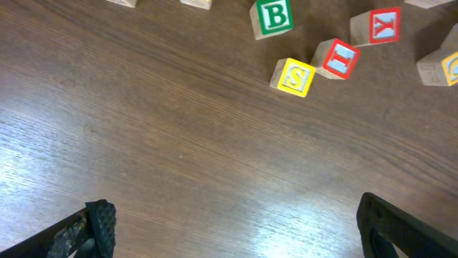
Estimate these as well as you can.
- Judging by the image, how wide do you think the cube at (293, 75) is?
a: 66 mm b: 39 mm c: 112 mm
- b
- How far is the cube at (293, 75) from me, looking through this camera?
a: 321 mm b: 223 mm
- b
